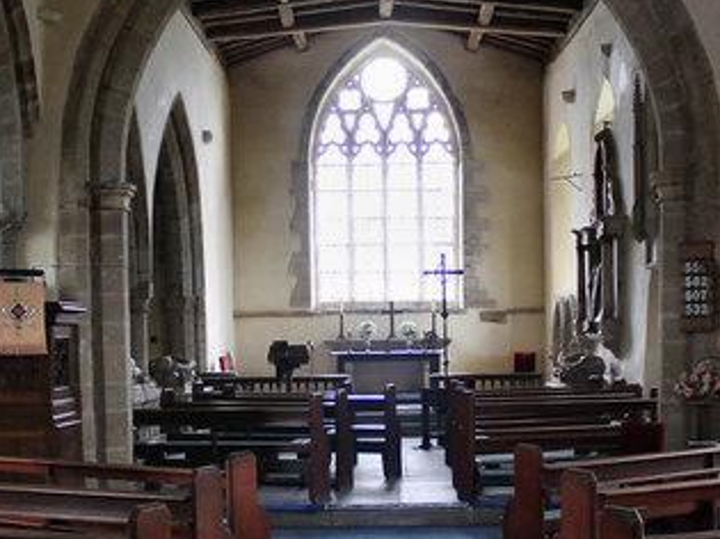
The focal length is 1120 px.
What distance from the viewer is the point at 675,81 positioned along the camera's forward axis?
896 centimetres

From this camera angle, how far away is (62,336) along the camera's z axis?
752 centimetres

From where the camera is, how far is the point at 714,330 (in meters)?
8.76

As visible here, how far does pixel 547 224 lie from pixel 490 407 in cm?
886

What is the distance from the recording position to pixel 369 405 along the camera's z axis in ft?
33.6

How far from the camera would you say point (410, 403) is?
13.9m

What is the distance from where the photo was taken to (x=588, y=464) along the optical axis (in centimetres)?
547

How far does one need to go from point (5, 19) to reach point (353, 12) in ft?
27.3

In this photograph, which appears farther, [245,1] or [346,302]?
[346,302]

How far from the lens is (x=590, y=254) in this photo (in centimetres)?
1297

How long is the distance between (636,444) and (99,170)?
477 cm

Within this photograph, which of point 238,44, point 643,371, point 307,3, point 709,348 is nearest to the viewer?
point 709,348

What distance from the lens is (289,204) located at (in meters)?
17.9

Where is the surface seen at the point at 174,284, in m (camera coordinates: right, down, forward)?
(-2.43, 0.20, 14.78)

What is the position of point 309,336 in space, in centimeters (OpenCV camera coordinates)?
(-79, 107, 1771)

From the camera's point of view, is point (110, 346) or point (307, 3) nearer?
point (110, 346)

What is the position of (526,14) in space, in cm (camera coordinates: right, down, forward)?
(231, -351, 1549)

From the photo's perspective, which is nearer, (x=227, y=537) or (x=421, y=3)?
(x=227, y=537)

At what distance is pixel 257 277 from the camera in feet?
58.6

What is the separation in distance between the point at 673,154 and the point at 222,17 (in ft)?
25.6

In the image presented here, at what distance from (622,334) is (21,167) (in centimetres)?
647

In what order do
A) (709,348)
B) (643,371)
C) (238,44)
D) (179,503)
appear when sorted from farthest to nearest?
(238,44)
(643,371)
(709,348)
(179,503)

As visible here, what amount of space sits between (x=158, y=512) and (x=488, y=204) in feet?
47.3
